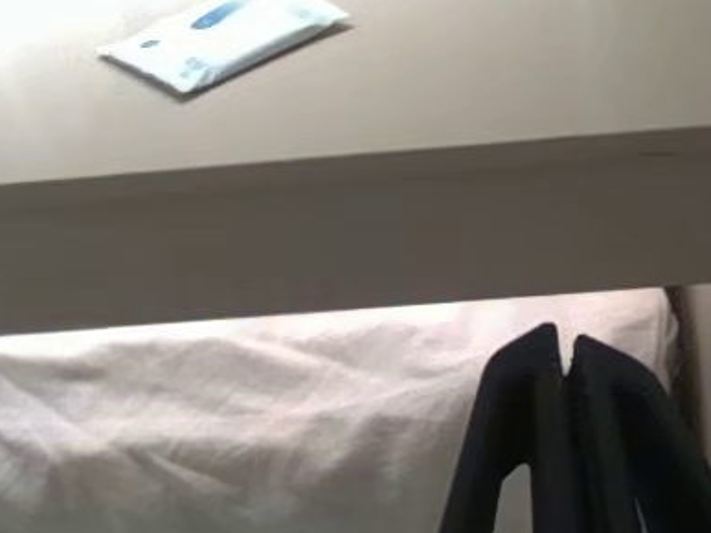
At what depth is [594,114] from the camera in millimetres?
645

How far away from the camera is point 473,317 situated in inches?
37.93

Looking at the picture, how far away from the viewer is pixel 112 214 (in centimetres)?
67.3

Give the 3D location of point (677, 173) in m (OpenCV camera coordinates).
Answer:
(0.172, -0.049, 0.640)

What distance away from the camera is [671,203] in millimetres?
652

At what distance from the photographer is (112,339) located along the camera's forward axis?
103.9 cm

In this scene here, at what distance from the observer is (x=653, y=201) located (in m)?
0.650

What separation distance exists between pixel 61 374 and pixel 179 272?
38.5cm

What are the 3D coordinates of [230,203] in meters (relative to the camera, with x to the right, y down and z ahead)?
(-0.066, -0.032, 0.664)

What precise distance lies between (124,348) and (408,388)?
0.255 m

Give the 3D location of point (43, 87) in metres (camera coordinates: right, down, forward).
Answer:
(-0.187, -0.105, 0.763)

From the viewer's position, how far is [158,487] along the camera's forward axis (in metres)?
0.973

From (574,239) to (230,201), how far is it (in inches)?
7.46

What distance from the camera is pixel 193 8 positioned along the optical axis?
83.4 cm

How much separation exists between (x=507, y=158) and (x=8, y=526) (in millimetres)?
590

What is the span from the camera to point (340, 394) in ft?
3.172
